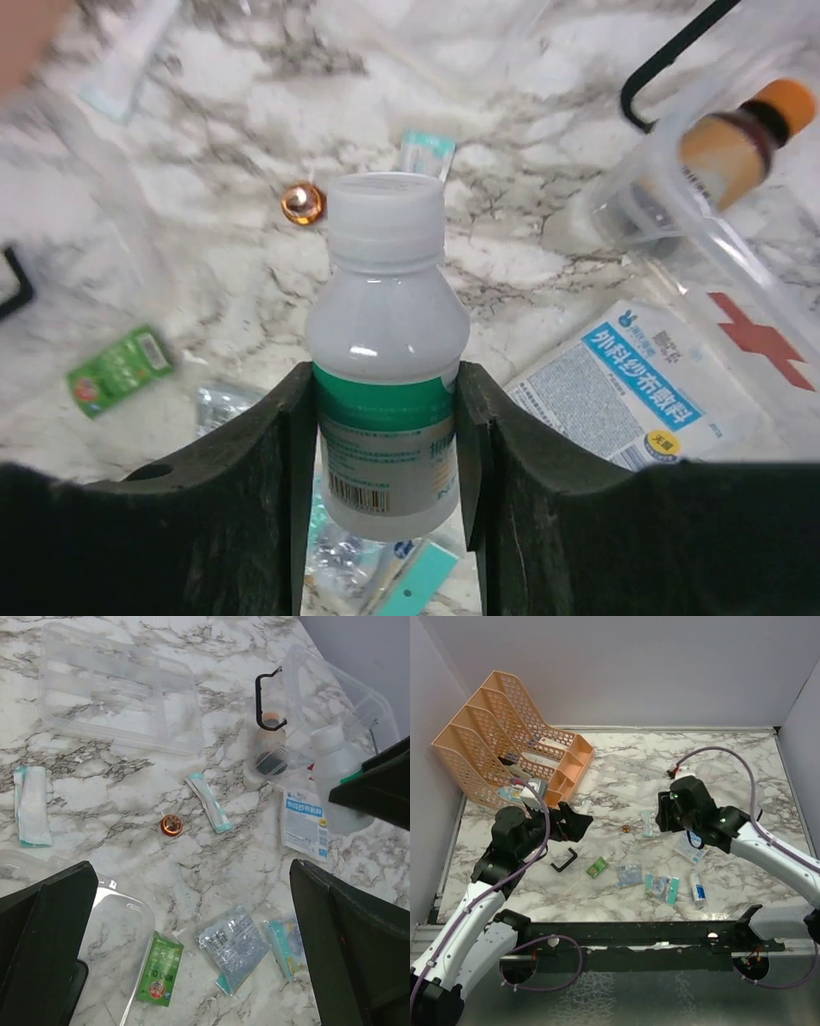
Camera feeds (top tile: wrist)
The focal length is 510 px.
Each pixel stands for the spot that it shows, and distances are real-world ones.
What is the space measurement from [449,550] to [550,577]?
0.255 meters

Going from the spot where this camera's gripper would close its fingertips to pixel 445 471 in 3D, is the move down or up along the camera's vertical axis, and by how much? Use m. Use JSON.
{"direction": "down", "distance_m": 0.026}

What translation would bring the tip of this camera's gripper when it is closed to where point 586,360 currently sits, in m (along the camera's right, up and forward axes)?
(0.103, -0.009, 0.128)

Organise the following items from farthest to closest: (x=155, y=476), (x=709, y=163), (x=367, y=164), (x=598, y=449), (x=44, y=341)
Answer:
(x=44, y=341) > (x=367, y=164) > (x=598, y=449) > (x=709, y=163) > (x=155, y=476)

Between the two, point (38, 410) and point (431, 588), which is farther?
point (38, 410)

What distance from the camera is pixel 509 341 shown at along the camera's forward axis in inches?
11.77

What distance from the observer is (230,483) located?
0.233ft

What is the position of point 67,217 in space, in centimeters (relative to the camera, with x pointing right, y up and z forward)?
(-22.9, 6.1, 33.1)

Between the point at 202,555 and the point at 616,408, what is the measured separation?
0.256m

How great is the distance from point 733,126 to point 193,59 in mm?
310

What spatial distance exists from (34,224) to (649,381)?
399mm

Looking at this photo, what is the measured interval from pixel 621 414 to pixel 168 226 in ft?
0.976

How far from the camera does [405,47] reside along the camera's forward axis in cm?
30.0

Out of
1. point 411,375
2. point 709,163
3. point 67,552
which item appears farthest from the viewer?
point 709,163

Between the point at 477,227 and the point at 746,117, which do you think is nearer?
the point at 746,117

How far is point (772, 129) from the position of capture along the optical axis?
0.244m

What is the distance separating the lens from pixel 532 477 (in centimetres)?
6.7

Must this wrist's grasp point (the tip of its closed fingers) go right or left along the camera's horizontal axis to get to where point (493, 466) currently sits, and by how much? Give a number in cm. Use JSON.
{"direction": "right", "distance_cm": 2.2}

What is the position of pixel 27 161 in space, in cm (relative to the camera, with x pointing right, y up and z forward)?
(-25.7, 9.9, 33.3)

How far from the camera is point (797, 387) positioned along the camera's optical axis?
0.748 feet

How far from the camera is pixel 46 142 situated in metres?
0.331

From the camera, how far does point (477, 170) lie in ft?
0.976

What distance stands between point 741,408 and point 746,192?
116 millimetres

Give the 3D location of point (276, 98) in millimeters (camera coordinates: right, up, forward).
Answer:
(-84, 131, 311)

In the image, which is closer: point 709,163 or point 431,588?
point 709,163

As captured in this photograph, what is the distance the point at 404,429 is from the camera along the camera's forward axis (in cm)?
12.6

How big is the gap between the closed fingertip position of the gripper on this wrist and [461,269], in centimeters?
16.1
